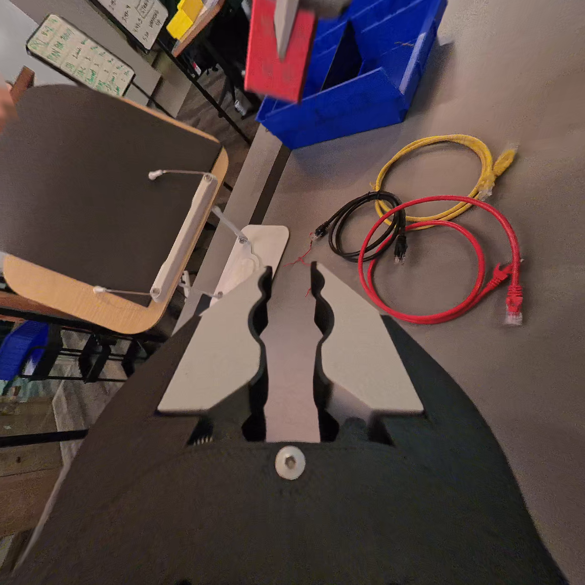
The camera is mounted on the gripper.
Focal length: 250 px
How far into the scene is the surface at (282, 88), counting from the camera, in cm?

24.1cm, roughly.

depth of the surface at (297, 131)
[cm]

51.0cm or so.

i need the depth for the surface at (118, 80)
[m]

I'd estimate 1.170m.

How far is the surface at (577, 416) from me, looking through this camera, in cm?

Estimated at 20.4cm.

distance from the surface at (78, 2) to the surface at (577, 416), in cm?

Around 739.3cm, point to point.

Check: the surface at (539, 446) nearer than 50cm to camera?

Yes.

